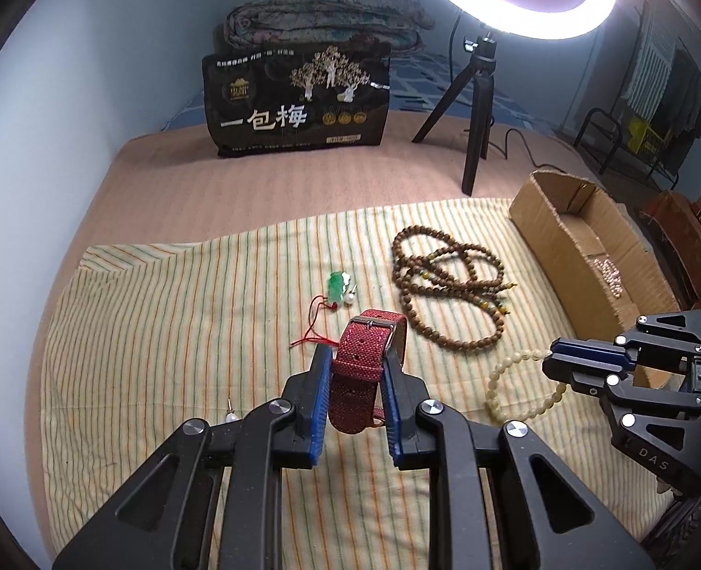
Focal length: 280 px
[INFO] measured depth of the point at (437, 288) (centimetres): 22.5
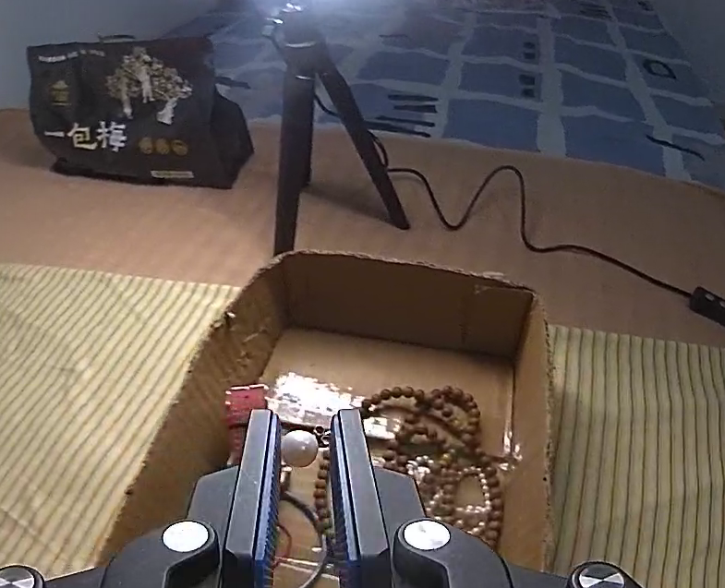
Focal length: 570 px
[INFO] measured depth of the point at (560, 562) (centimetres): 25.6
